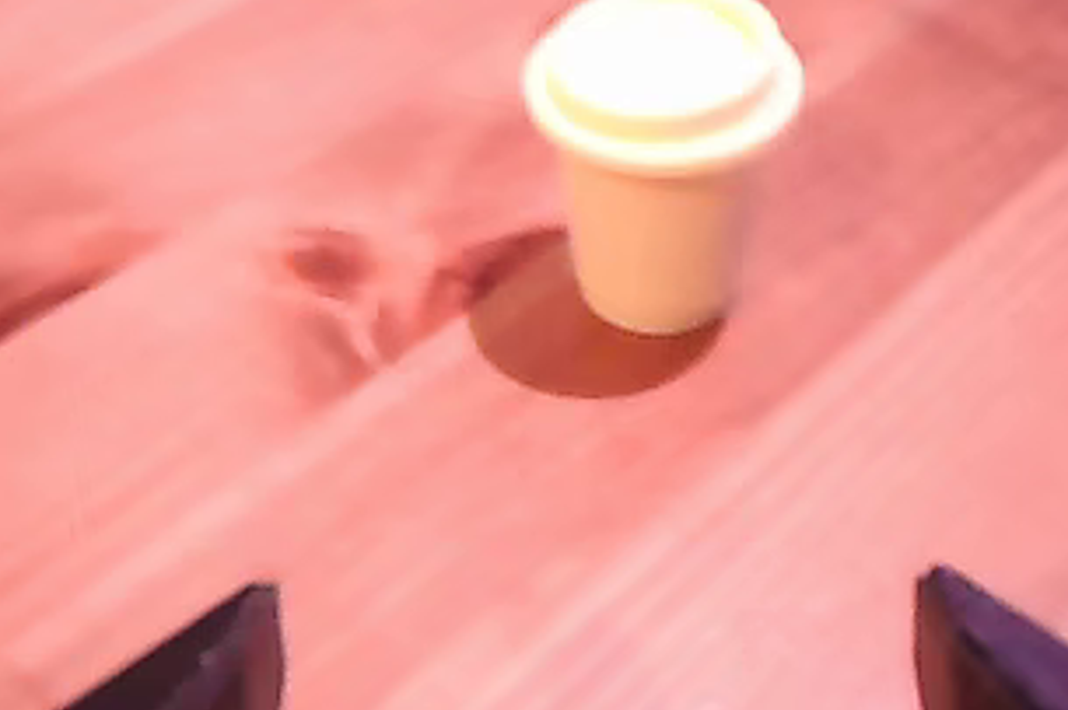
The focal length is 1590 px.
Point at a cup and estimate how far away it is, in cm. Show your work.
Pixel: (663, 85)
Endpoints: (564, 182), (790, 120)
Span in pixels = √((790 - 564)² + (182 - 120)²) = 234 px
True span ≈ 3.1 cm
Depth = focal length · true span / span in pixels = 1590 · 3.1 / 234 = 21.1 cm
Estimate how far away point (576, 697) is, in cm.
18.5
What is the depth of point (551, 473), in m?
0.211
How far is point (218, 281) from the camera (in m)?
0.241
